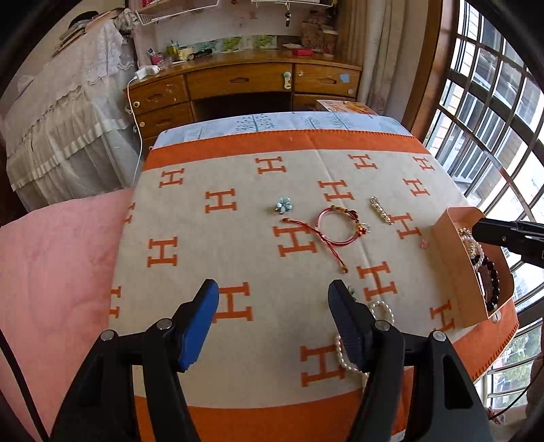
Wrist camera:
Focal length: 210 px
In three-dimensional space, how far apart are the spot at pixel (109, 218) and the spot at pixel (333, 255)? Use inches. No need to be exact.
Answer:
22 inches
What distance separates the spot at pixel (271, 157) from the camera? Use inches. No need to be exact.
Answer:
14 inches
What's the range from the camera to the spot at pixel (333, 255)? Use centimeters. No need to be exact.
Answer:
25 centimeters
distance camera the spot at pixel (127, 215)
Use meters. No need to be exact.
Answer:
0.29 meters
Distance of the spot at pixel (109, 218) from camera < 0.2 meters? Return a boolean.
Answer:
False
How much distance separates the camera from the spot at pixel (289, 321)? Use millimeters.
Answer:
204 millimeters
